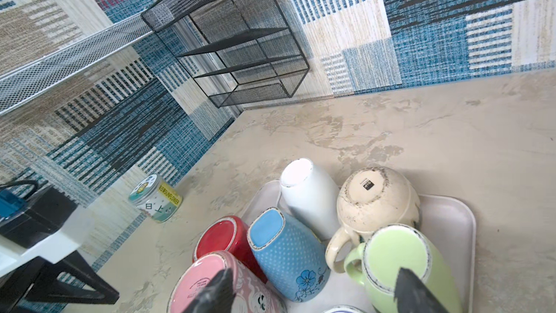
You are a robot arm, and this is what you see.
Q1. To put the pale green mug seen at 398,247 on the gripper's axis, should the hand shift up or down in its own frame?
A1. down

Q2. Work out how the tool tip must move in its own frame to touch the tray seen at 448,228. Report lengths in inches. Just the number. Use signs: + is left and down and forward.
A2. (-6.5, 5.5, 6.9)

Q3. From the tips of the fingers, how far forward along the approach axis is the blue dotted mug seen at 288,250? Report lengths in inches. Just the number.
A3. 5.8

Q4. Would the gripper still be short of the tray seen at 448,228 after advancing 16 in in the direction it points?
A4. Nope.

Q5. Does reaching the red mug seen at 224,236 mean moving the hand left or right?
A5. left

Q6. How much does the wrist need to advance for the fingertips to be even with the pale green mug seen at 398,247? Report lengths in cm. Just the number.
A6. 9.5

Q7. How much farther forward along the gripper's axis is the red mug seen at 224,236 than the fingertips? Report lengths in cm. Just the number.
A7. 20.0

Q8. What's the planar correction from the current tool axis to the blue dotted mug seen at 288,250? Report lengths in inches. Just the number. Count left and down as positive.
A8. (1.3, 5.7)

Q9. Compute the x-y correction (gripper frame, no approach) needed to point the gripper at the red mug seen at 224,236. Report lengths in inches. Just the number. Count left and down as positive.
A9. (5.2, 7.1)

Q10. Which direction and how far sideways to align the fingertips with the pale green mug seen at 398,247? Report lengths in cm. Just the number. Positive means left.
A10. -7.2

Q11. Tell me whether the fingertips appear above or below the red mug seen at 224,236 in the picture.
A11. Below.

